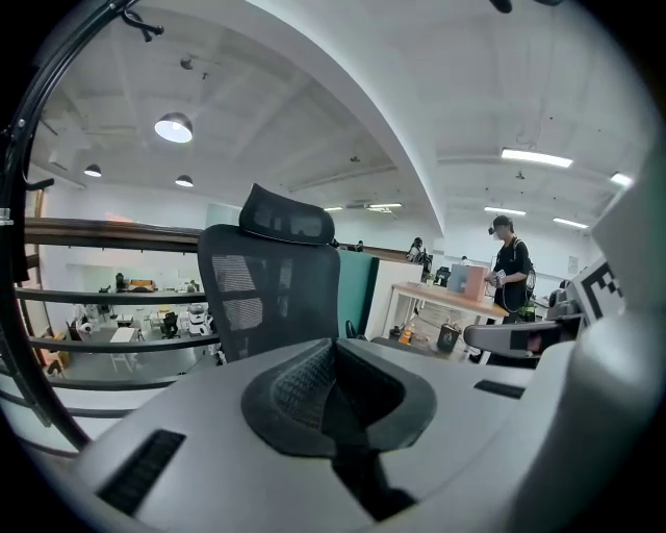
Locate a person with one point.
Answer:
[509, 264]

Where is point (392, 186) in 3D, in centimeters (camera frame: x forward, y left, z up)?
(440.1, -189.0, 238.5)

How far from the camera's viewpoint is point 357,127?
8.175 feet

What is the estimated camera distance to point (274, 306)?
43.6 centimetres

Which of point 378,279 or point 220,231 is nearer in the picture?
point 220,231

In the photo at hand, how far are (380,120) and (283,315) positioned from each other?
156.7cm

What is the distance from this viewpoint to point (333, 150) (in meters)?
3.342

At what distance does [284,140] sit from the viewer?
3069 millimetres

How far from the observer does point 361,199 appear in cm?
576.1

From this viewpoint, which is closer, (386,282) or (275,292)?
(275,292)

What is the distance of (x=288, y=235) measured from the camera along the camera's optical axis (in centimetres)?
49.3

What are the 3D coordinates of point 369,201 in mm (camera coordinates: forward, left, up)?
(5701, -1464, 2396)

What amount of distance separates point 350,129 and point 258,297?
3598 mm

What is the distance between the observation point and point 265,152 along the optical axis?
11.595ft

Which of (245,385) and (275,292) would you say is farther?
(275,292)

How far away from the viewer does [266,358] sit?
7.5 centimetres

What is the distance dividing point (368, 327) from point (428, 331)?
1.610 m

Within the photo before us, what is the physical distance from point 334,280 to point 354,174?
14.728ft
